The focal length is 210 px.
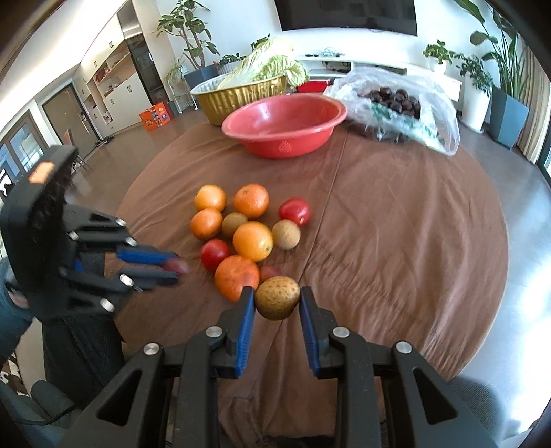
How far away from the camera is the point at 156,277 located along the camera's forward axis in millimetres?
162

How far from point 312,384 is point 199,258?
0.17 m

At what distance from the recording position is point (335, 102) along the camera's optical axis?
0.28m

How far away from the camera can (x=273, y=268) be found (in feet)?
0.59

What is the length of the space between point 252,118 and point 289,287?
0.34 metres

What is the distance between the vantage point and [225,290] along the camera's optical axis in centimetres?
16.5

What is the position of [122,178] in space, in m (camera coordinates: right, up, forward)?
(-1.523, 0.605, 1.627)

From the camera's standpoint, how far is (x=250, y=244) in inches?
7.17

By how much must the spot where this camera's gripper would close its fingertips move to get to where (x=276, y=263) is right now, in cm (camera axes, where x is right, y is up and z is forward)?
(-0.1, 1.4, 6.6)

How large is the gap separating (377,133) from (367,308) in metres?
0.28

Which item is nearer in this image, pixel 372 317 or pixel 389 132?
pixel 372 317

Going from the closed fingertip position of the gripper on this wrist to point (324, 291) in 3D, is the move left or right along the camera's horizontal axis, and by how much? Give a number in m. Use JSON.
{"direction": "right", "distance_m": 0.039}

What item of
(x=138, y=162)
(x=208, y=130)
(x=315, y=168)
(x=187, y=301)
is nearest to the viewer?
(x=187, y=301)

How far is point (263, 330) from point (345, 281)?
80 millimetres

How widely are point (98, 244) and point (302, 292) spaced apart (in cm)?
18.2

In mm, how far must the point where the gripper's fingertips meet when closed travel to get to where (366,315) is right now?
77

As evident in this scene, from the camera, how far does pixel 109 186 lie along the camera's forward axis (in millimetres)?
1624

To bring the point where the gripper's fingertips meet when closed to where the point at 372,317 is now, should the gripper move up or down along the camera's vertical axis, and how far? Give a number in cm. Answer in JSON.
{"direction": "down", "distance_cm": 2.5}

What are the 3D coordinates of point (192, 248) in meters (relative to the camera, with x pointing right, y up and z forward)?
(-0.095, -0.011, 0.226)

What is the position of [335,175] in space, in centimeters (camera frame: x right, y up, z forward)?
(7.6, 8.1, 25.5)

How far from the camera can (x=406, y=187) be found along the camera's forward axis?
0.22 m

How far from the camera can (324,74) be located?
1565 millimetres

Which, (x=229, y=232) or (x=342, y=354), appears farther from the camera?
(x=229, y=232)

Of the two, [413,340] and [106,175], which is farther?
[106,175]

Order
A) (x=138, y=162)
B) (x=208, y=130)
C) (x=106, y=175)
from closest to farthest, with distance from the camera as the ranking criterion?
(x=208, y=130), (x=138, y=162), (x=106, y=175)

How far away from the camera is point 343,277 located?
0.17 m

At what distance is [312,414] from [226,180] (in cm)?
29.3
